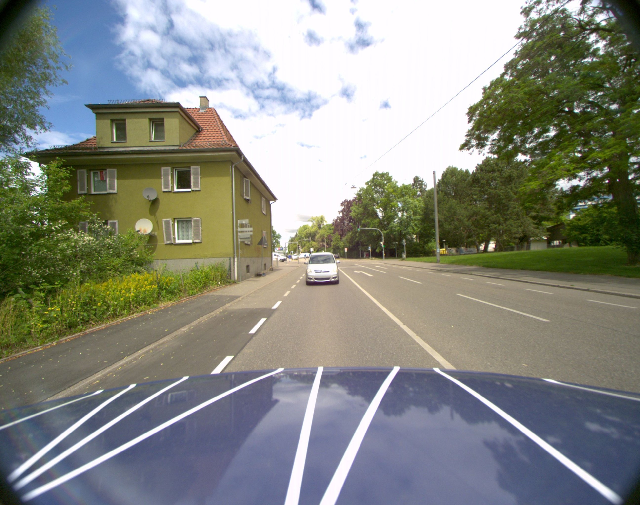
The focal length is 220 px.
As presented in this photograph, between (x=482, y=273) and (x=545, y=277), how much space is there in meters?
3.35

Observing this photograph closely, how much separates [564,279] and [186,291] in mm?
16374

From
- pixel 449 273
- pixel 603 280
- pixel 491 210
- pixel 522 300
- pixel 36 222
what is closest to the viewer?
pixel 36 222

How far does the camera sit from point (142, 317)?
595 centimetres

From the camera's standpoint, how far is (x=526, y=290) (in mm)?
8898

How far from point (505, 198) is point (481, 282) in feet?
98.4

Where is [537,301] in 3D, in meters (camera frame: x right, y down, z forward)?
(6.80, 1.45, 7.06)

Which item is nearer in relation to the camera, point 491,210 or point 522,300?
point 522,300

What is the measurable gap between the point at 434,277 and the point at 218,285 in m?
12.1

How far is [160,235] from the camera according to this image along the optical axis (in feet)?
38.6

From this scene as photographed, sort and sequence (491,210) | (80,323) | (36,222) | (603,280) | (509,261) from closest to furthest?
(80,323)
(36,222)
(603,280)
(509,261)
(491,210)

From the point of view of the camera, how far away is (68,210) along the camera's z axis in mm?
5598

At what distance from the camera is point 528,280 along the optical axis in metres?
10.8

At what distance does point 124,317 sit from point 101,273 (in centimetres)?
309

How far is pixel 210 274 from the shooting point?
33.9ft

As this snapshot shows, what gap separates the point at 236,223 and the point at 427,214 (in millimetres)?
37022

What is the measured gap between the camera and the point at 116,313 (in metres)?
5.54

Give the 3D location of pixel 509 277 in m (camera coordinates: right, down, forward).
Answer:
(10.22, 1.21, 12.22)

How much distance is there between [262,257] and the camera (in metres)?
17.5

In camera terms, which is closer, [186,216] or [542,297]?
[542,297]

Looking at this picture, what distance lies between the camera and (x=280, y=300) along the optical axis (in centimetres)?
818

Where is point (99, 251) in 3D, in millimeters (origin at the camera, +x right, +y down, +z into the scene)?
(-8156, -143, 8259)

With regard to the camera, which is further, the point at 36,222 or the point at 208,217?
the point at 208,217
